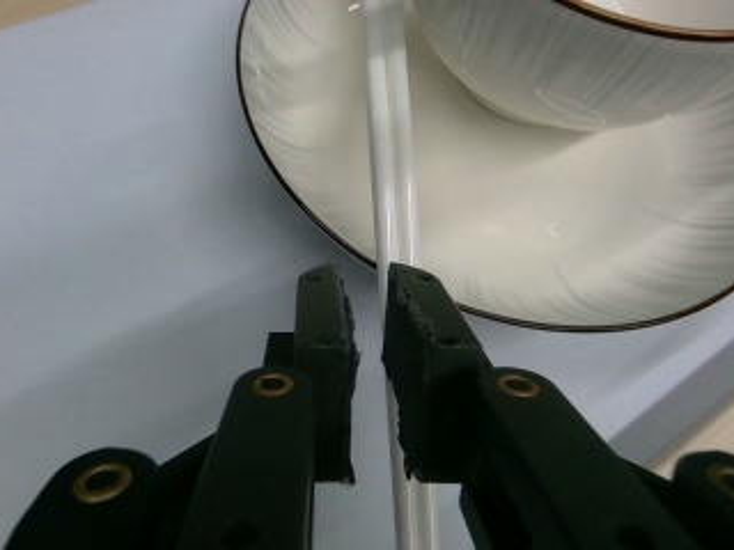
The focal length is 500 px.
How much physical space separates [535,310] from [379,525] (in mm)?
74

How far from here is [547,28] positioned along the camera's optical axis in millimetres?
119

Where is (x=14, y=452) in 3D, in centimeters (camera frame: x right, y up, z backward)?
(-9.7, -4.9, -12.8)

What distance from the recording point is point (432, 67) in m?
0.189

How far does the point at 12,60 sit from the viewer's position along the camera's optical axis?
0.172m

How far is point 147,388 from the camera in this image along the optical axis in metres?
0.140

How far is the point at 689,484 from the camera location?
60 mm

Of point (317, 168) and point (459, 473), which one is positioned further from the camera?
point (317, 168)

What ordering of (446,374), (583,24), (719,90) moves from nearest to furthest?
(446,374), (583,24), (719,90)

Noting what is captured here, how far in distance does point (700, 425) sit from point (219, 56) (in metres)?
0.206

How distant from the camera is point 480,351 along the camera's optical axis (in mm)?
78

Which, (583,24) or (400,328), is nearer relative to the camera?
(400,328)

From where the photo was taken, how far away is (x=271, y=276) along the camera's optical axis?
0.517ft

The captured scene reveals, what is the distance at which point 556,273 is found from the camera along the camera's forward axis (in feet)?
0.531

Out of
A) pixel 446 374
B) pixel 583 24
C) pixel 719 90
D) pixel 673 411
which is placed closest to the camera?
pixel 446 374

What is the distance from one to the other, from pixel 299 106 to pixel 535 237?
9.1 cm

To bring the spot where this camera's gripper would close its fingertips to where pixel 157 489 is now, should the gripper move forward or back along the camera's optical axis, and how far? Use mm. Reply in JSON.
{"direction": "back", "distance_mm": 59}

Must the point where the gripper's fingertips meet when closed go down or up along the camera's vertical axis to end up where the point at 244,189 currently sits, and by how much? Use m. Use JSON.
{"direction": "up", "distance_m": 0.037}

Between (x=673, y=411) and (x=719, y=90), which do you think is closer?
(x=719, y=90)

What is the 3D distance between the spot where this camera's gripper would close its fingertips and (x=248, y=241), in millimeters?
63

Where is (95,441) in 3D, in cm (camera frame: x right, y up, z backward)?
(-7.6, -4.7, -13.2)

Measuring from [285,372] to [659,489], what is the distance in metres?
0.049

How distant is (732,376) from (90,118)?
0.760 ft

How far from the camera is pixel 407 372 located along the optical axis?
8.4 cm

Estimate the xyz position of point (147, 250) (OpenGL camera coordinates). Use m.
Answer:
(-0.070, 0.008, -0.154)

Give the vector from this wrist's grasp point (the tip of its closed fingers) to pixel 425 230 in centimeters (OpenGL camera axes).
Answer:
(1.9, 2.2, -4.9)

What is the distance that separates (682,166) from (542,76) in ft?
0.276
